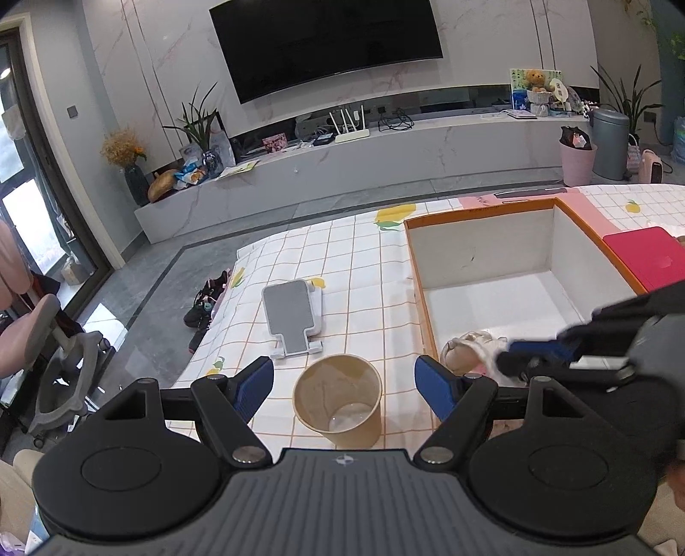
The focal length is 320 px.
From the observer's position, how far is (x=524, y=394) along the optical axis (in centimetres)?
8.6

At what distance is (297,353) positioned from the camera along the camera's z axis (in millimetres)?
394

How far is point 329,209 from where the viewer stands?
1710 millimetres

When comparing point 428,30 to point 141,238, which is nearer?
point 428,30

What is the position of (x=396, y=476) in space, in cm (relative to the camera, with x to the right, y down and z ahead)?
(1.0, 3.8, 5.5)

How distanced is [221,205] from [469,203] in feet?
5.577

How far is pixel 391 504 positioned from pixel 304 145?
1.965 metres

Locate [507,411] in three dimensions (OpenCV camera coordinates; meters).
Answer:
(0.051, 0.040, 0.086)

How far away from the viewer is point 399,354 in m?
0.363

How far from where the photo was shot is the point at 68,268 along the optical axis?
6.522ft

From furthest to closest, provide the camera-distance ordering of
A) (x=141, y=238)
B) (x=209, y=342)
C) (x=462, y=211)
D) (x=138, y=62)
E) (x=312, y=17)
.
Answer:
(x=141, y=238) > (x=138, y=62) > (x=312, y=17) > (x=209, y=342) > (x=462, y=211)

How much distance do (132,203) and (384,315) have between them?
248.2cm

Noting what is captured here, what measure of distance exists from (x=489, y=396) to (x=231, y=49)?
203.4 cm

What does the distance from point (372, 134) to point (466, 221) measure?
1438 mm

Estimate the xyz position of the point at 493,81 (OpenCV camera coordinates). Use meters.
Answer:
(0.900, -1.236, 1.507)

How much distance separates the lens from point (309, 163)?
1.705m

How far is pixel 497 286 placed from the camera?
0.403 m

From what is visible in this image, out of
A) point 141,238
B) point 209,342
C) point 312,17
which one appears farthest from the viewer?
point 141,238

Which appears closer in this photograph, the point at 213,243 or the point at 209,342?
the point at 209,342

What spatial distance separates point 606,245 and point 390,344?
27.2 centimetres

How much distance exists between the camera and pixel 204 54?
1.477 metres

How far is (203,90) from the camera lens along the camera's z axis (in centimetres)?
163.9

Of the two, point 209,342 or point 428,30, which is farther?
point 428,30
